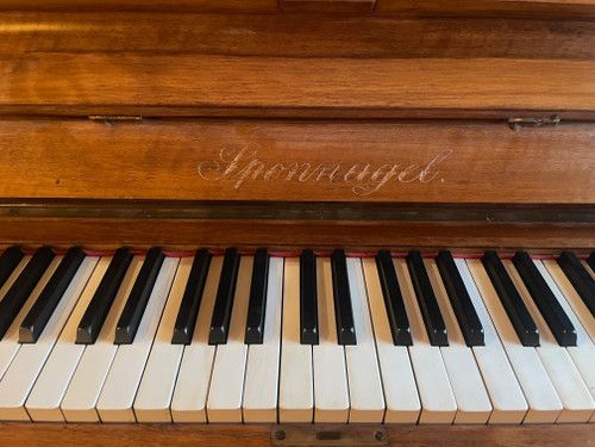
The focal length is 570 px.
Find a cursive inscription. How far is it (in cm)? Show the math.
Position in the image: (317, 173)
Opposite edges: (198, 168), (443, 178)
Span in pixels = √((443 − 198)² + (178 − 168)²) = 245 px
Real span ≈ 21.4 cm
Depth = focal length × real span ÷ span in pixels = 570 × 21.4 ÷ 245 = 49.8 cm
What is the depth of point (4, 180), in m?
0.493
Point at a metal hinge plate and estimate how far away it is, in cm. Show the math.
Position in the image: (116, 118)
Opposite edges: (89, 118), (142, 118)
Span in pixels = 142 − 89 = 53 px
Real span ≈ 4.3 cm
Depth = focal length × real span ÷ span in pixels = 570 × 4.3 ÷ 53 = 46.2 cm
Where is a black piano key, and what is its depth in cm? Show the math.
Position in the image: (104, 298)
Opposite edges: (81, 343), (126, 248)
Span in pixels = √((126 − 81)² + (343 − 248)²) = 105 px
Real span ≈ 9.0 cm
Depth = focal length × real span ÷ span in pixels = 570 × 9.0 ÷ 105 = 48.9 cm
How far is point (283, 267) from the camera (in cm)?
53.3
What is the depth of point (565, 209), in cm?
50.8
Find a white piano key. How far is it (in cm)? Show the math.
Position in the image: (265, 355)
Opposite edges: (257, 421), (279, 258)
Span in pixels = √((279 − 257)² + (421 − 258)²) = 164 px
Real span ≈ 12.8 cm
Depth = focal length × real span ÷ span in pixels = 570 × 12.8 ÷ 164 = 44.5 cm
